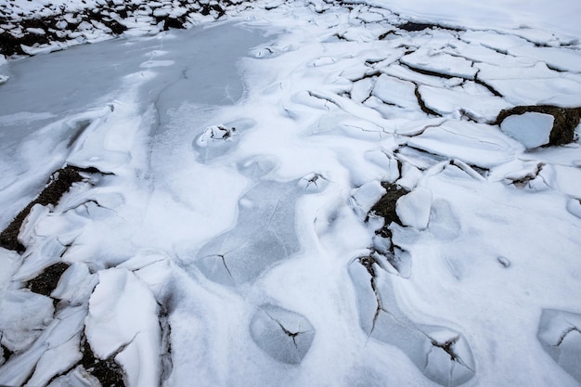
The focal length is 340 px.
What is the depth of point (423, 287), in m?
3.348
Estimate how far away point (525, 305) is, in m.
3.160
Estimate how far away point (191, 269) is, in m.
3.636
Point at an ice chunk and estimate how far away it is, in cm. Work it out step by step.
Location: (468, 143)
Edges: (409, 139), (521, 148)
Size in pixels = √((521 - 409)² + (148 - 139)²) = 112 px
True size ≈ 155.0 cm
Distance = focal length × true size / size in pixels = 340 × 155.0 / 112 = 470.5 cm
